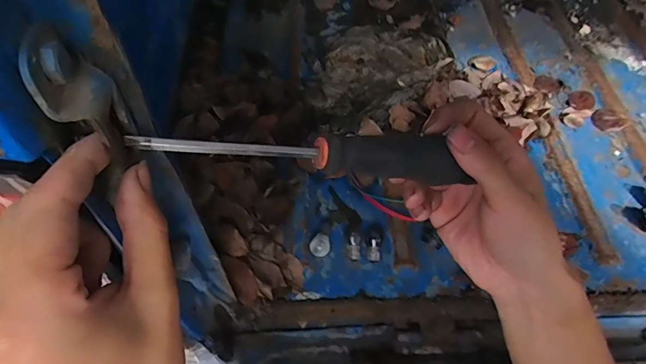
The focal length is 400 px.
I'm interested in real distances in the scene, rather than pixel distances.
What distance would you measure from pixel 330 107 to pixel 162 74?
0.794 ft

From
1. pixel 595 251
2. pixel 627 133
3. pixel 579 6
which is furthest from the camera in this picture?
pixel 579 6

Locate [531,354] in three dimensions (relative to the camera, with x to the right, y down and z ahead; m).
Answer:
(0.141, 0.117, 0.273)

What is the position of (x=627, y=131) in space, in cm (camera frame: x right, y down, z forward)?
(46.7, -7.8, 61.9)

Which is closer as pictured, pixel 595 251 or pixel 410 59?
pixel 595 251

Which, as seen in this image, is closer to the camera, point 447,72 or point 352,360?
point 352,360

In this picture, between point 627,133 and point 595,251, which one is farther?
point 627,133

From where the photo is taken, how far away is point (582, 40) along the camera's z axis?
0.75 metres

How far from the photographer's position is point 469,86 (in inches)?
25.65

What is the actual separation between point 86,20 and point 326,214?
1.322 ft

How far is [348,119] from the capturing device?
23.52 inches

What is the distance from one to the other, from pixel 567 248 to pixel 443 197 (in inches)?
12.82

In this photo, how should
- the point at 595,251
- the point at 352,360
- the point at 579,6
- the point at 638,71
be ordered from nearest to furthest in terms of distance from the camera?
the point at 352,360, the point at 595,251, the point at 638,71, the point at 579,6

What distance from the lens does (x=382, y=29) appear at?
29.68 inches

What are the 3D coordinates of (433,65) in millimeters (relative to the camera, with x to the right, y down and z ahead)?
(189, -199, 689)

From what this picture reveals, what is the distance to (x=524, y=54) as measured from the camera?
72.0 centimetres

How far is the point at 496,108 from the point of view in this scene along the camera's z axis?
62.8 centimetres

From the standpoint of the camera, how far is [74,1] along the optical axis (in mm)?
144

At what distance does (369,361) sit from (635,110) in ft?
1.89

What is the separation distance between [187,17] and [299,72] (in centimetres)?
20.2

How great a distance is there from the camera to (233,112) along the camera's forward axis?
0.60m

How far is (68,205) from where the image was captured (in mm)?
137

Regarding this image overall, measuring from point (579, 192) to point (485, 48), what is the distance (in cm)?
30.7
